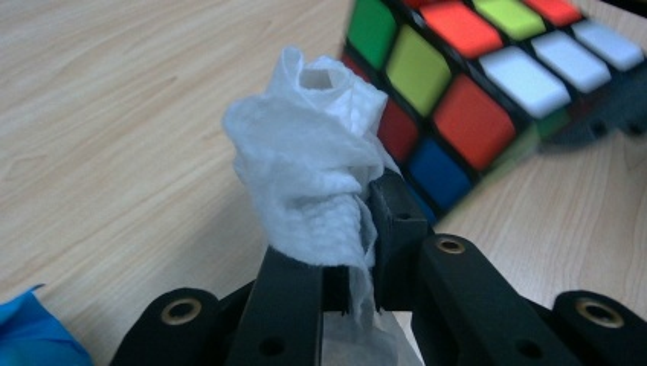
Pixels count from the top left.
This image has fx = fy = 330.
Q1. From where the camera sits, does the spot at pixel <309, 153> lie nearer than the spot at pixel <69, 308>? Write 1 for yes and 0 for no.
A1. 1

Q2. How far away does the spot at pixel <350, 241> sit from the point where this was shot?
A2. Approximately 73 millimeters.

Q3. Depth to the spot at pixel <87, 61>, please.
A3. The depth is 232 millimeters.

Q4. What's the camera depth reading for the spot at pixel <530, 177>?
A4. Maybe 210 millimeters.

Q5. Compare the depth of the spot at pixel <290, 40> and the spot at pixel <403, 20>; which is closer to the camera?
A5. Looks like the spot at pixel <403, 20>.

